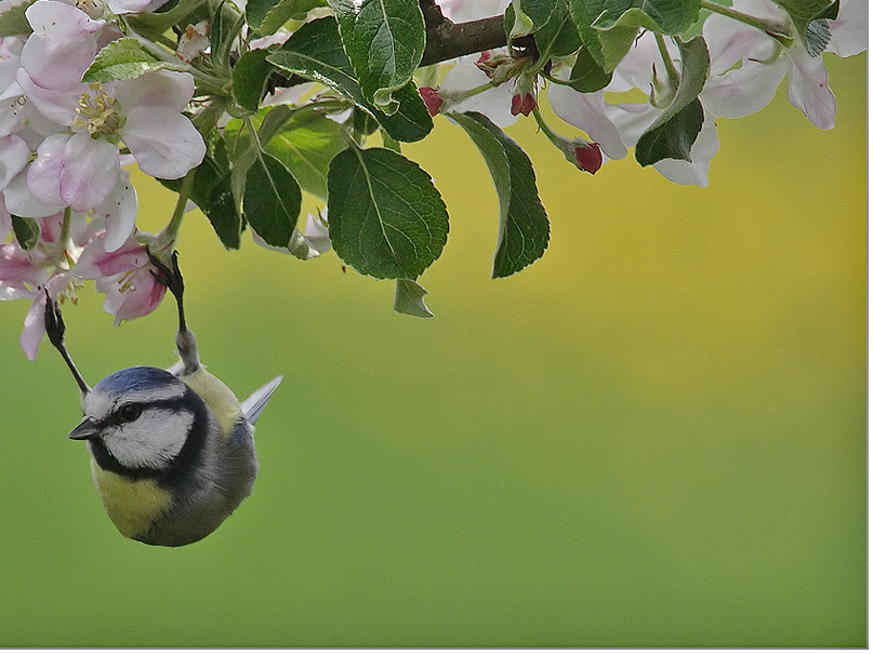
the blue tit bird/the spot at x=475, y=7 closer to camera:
the spot at x=475, y=7
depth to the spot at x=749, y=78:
7.8in
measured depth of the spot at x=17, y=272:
8.0in
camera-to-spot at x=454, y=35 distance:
7.4in
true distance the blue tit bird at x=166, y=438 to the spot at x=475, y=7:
4.9in
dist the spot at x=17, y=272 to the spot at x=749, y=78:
4.0in
